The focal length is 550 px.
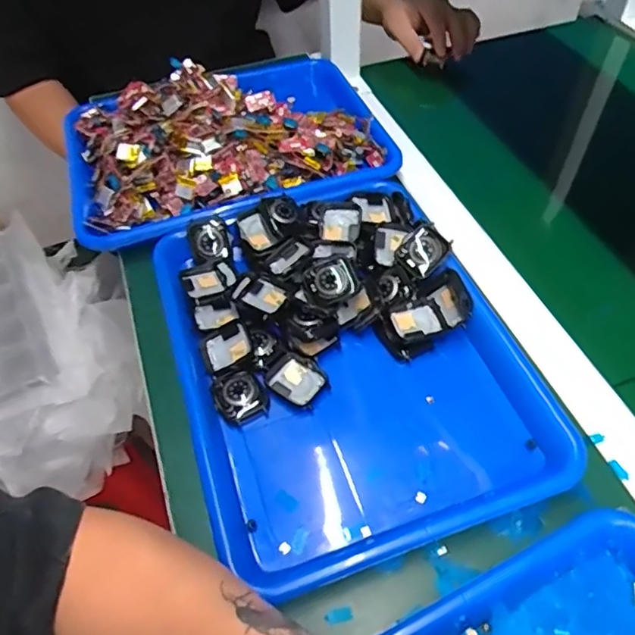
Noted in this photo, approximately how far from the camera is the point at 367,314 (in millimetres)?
448

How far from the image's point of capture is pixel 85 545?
1.046 feet

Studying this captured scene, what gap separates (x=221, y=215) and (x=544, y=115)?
2.059 ft

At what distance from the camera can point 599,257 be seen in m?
1.014

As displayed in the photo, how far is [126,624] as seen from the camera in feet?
0.949

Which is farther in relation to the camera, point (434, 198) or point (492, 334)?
point (434, 198)

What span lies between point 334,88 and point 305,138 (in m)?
0.171

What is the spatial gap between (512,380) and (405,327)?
91mm

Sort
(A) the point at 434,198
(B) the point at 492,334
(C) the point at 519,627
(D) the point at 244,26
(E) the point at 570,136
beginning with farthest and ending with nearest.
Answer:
1. (D) the point at 244,26
2. (E) the point at 570,136
3. (A) the point at 434,198
4. (B) the point at 492,334
5. (C) the point at 519,627

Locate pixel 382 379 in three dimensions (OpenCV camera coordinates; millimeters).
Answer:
(51, 49, 436)

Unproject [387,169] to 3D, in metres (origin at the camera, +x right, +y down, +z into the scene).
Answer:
(0.070, -0.148, 0.547)

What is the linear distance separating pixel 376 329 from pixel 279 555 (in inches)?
7.37

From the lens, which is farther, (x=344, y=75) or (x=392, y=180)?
(x=344, y=75)

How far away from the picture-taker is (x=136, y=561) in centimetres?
30.8

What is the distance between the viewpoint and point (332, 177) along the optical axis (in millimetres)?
545

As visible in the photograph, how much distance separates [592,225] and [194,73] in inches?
29.10

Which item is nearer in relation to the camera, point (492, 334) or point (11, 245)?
point (492, 334)

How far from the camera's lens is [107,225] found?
530 mm

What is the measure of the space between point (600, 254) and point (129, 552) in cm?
96.9

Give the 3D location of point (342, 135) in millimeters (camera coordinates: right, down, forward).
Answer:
(26, -187, 565)

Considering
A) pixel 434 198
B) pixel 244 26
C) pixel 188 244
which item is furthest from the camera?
pixel 244 26

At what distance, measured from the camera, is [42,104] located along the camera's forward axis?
956 mm

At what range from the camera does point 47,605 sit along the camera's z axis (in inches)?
12.20
